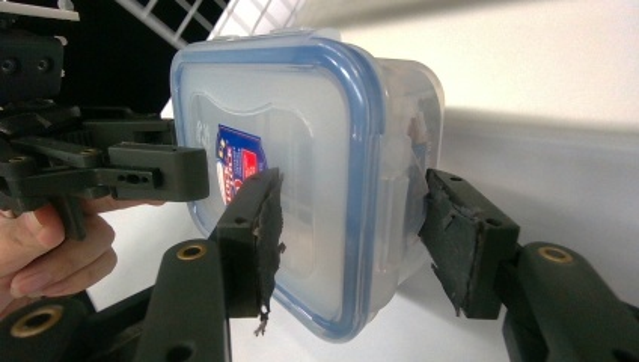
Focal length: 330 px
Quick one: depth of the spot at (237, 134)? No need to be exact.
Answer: Approx. 13 cm
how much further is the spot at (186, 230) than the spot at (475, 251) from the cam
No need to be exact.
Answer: Approx. 24 cm
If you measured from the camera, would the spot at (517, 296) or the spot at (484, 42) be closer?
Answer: The spot at (517, 296)
